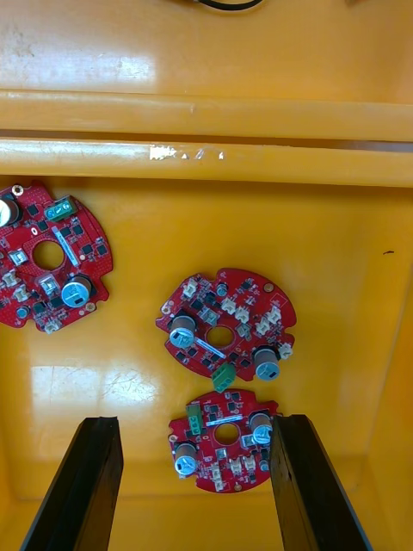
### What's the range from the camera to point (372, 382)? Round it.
That's 26 cm.

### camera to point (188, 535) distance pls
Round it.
About 27 cm from the camera.

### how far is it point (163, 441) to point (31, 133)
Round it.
roughly 24 cm

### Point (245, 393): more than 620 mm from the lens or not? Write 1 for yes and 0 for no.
0

